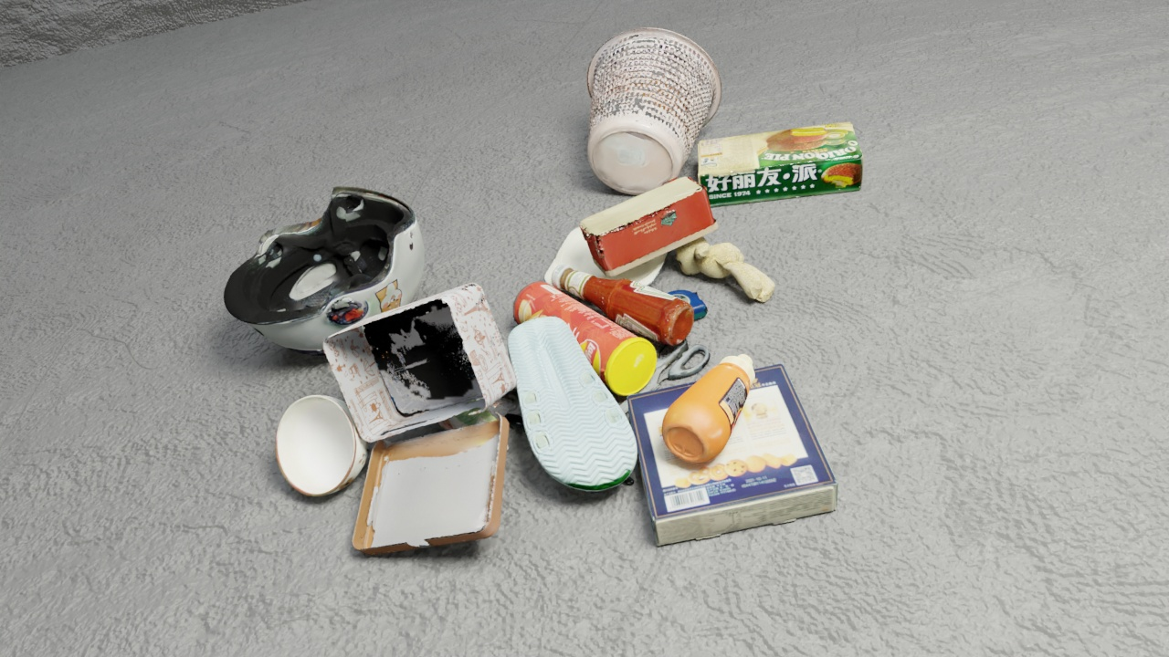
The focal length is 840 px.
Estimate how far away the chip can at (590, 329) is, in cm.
103.7
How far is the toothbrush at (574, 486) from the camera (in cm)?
94.1
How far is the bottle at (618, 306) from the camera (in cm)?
106.7
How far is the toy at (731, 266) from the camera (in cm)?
111.7
